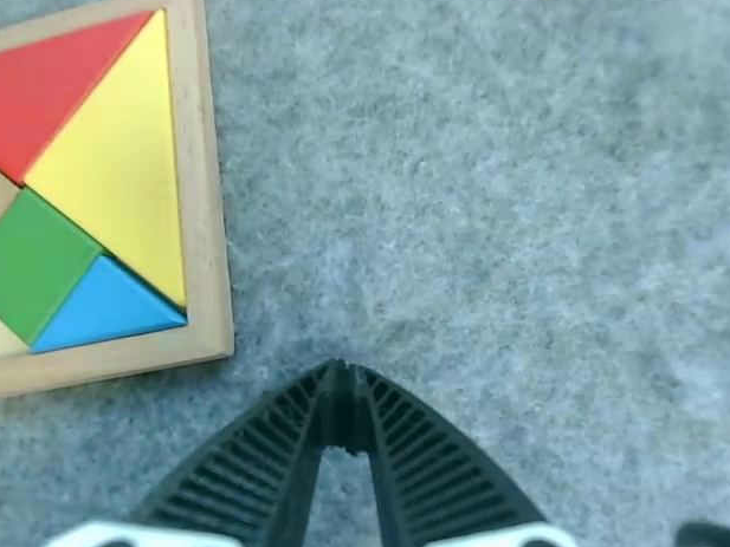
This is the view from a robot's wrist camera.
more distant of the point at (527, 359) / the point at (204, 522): The point at (527, 359).
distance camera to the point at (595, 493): 13 cm.
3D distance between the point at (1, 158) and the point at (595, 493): 19 cm.
